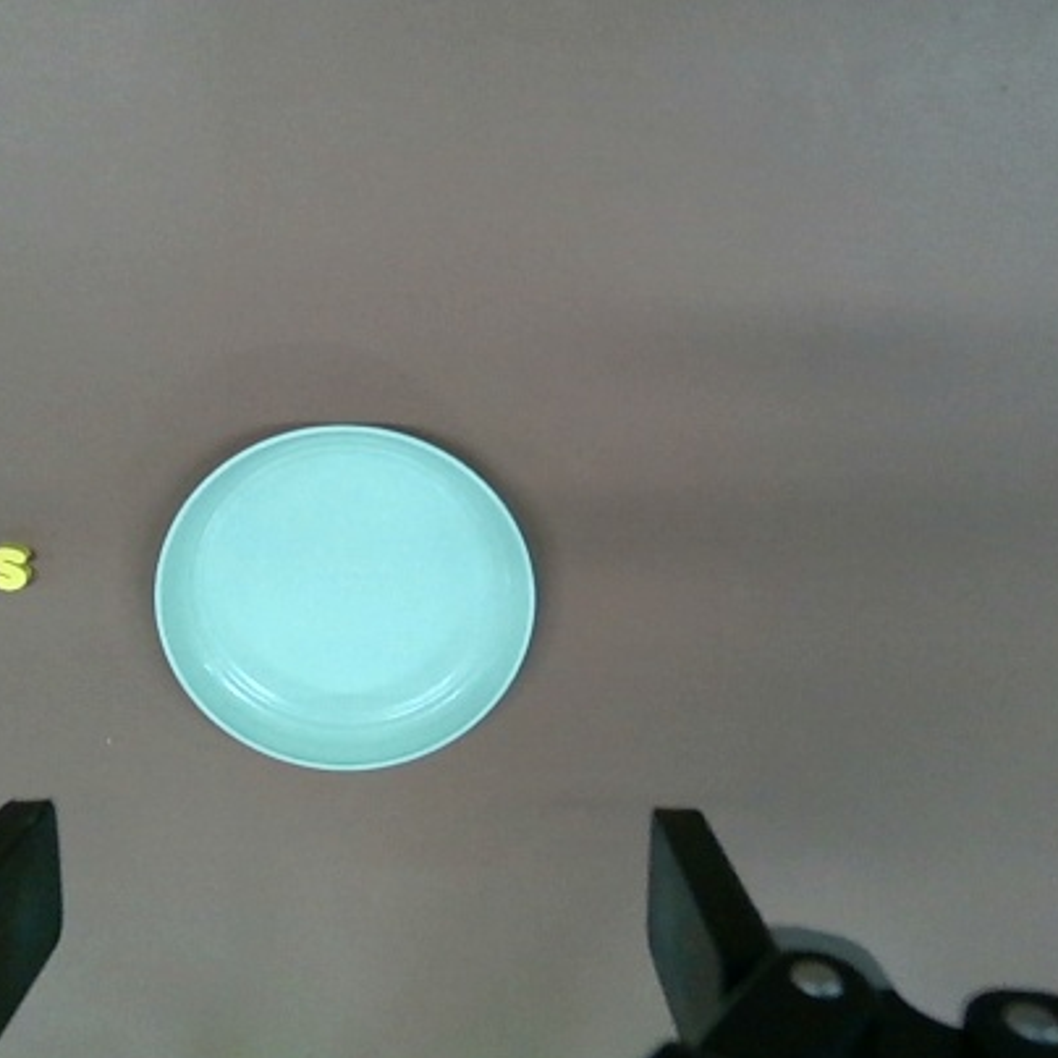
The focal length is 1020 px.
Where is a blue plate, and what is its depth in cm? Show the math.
Pixel: (346, 577)
Edges: (155, 598), (532, 598)
Span in the image = 532 - 155 = 377 px
True span ≈ 19.8 cm
Depth = focal length × true span / span in the image = 1020 × 19.8 / 377 = 53.6 cm
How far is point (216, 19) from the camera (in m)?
0.465
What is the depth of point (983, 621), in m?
0.571
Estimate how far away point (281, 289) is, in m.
0.504
